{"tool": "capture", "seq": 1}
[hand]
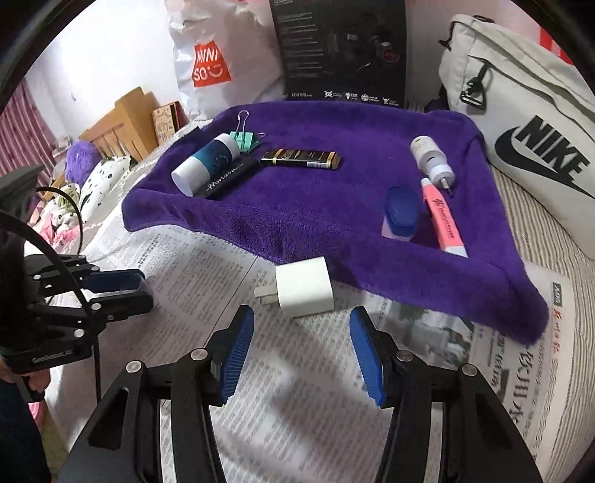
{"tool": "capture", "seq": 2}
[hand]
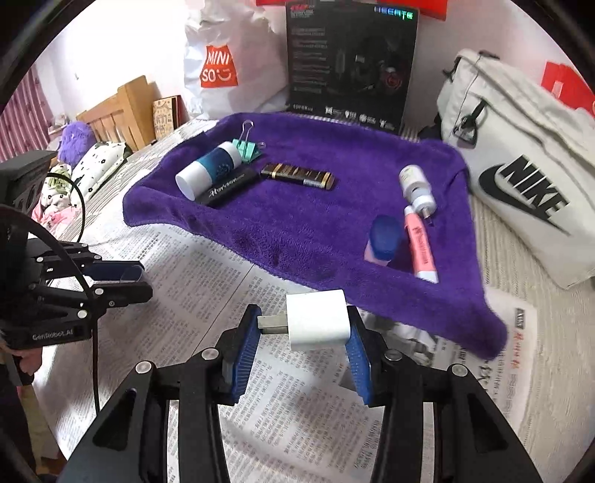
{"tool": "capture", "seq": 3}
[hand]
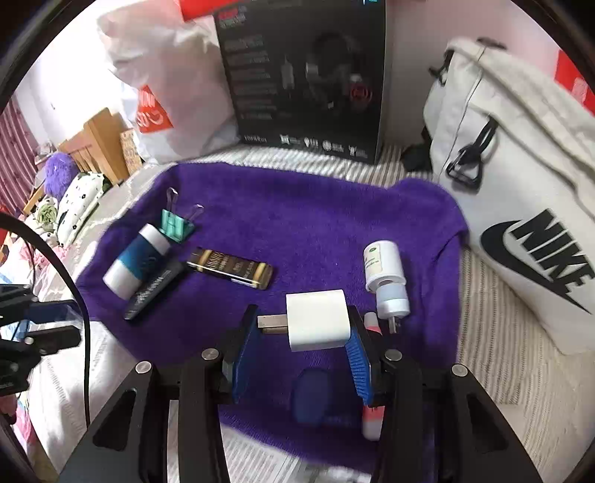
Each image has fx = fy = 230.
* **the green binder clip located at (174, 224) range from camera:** 0.21 m
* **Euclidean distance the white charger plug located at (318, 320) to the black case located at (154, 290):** 0.16 m
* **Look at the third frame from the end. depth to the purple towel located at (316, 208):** 0.18 m
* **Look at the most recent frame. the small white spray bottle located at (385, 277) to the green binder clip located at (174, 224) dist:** 0.21 m
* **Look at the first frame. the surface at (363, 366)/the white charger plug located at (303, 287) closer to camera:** the surface at (363, 366)
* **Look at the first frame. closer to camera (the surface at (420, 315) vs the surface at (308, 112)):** the surface at (420, 315)
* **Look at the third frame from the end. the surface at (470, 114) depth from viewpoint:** 0.18 m
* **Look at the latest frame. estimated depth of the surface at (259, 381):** 0.14 m
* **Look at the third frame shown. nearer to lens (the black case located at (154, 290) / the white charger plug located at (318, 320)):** the white charger plug
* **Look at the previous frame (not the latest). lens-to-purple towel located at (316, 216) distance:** 0.21 m
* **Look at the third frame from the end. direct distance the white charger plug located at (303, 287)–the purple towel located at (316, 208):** 0.08 m
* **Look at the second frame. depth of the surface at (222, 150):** 0.23 m
